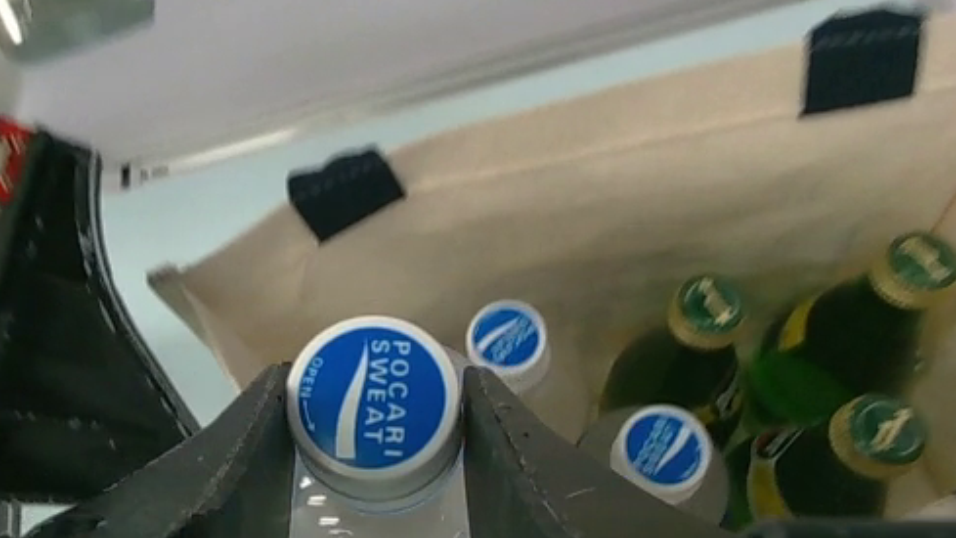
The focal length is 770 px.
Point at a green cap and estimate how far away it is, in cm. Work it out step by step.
Position in the image: (704, 312)
Endpoints: (669, 311), (743, 311)
Apparent span = 743 − 669 = 74 px
Real span ≈ 2.7 cm
Depth = focal length × real span / apparent span = 770 × 2.7 / 74 = 28.1 cm
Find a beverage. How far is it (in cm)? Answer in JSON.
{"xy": [348, 478], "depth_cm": 12.4}
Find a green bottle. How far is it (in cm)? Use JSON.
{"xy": [843, 345], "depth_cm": 33.3}
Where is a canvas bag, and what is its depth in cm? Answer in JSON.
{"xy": [771, 169], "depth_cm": 28.7}
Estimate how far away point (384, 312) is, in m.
0.33
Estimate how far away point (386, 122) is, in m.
0.62
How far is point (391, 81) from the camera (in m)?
0.67
